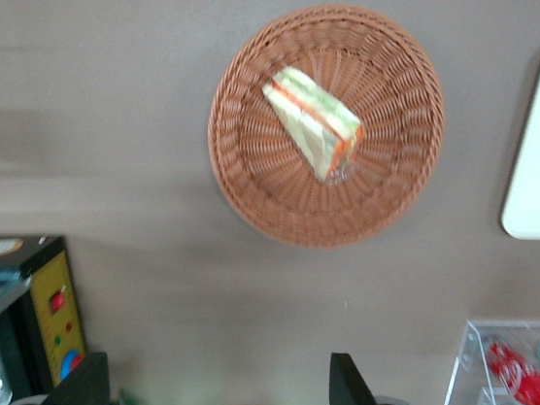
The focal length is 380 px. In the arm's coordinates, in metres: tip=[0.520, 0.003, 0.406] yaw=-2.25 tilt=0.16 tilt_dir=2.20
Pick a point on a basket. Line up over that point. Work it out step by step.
Basket: at (258, 185)
Spot straight below the gripper: (250, 189)
Offset right in the image ≈ 0.010 m
Offset up in the image ≈ 0.005 m
Image right, in the arm's axes = (cos(yaw), sin(yaw)) = (cos(-2.25), sin(-2.25)) = (-0.628, -0.778)
Image up, in the arm's axes = (-sin(yaw), cos(yaw)) = (0.778, -0.628)
Move = offset right × image right + offset up × image up = 0.010 × (-0.628, -0.778) + 0.005 × (0.778, -0.628) = (-0.002, -0.011) m
New position = tip + move = (0.520, 0.003) + (-0.002, -0.011) = (0.518, -0.008) m
Distance to move = √((-0.002)² + (-0.011)²) = 0.011 m
Already lined up (within 0.02 m)? 0.011 < 0.02, so yes
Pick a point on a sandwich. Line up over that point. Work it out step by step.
Sandwich: at (313, 121)
Spot straight below the gripper: (250, 189)
Offset right in the image ≈ 0.073 m
Offset up in the image ≈ 0.091 m
Image right, in the arm's axes = (cos(yaw), sin(yaw)) = (cos(-2.25), sin(-2.25)) = (-0.628, -0.778)
Image up, in the arm's axes = (-sin(yaw), cos(yaw)) = (0.778, -0.628)
Move = offset right × image right + offset up × image up = 0.073 × (-0.628, -0.778) + 0.091 × (0.778, -0.628) = (0.025, -0.114) m
New position = tip + move = (0.520, 0.003) + (0.025, -0.114) = (0.545, -0.111) m
Distance to move = √(0.025² + (-0.114)²) = 0.117 m
Already lined up (within 0.02 m)? 0.117 ≥ 0.02, so no
